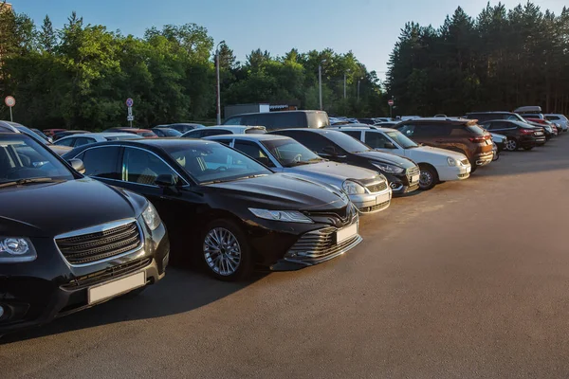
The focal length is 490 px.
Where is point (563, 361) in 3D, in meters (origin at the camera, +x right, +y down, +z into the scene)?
(2.03, 1.25, 3.56)

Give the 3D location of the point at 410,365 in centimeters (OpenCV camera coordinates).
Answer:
(90, 126, 352)

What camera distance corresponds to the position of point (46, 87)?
45.7 metres

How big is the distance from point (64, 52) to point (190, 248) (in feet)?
135

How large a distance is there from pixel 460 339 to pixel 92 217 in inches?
121

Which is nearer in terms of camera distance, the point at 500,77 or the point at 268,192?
the point at 268,192

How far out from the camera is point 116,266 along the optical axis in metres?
3.83

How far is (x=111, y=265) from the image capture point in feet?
12.5

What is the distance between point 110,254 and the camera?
382cm

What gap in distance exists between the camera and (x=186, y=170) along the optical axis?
586 cm

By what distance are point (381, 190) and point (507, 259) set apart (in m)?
2.67

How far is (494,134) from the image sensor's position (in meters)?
22.1

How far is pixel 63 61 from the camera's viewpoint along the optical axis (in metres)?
40.0

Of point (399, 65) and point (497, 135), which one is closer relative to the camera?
point (497, 135)

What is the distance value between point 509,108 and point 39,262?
2515 inches

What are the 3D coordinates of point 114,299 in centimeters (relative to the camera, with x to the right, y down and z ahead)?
(-166, 108, 479)

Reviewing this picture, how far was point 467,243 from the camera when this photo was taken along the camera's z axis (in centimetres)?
695

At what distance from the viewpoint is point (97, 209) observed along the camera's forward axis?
13.0 ft

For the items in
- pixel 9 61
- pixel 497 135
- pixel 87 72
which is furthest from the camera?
pixel 9 61

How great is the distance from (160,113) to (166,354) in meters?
44.0

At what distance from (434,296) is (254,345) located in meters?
2.03

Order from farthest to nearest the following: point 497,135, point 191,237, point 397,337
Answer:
point 497,135 > point 191,237 > point 397,337

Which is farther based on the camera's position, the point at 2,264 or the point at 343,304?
the point at 343,304
